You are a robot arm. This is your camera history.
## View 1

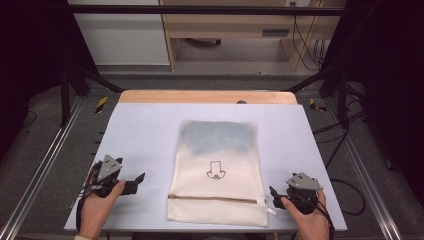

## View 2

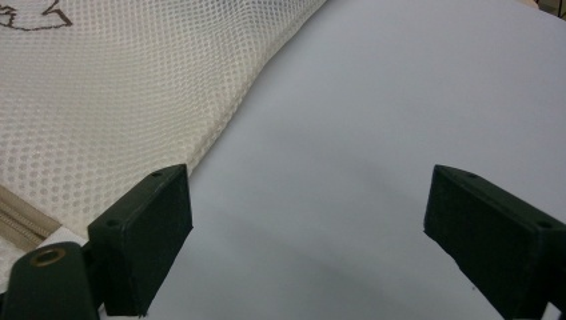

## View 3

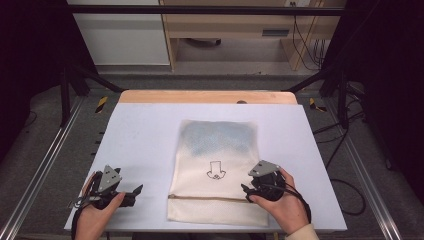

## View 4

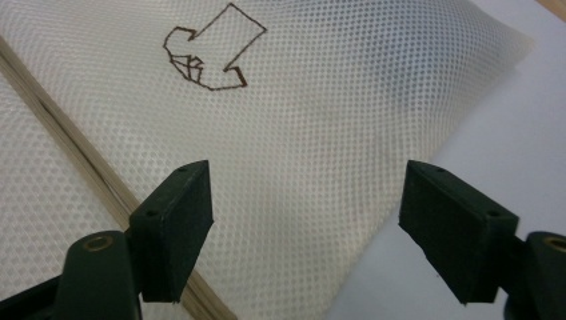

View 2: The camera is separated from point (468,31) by 26.3 centimetres.
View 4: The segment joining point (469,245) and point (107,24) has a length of 23.7 centimetres.
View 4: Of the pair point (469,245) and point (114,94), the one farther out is point (114,94).
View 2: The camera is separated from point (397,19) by 25.3 centimetres.
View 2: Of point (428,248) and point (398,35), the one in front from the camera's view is point (428,248).
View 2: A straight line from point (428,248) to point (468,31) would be 21.9 centimetres long.
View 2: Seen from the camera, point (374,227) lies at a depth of 15.6 centimetres.
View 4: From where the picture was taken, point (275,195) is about 17.3 centimetres away.
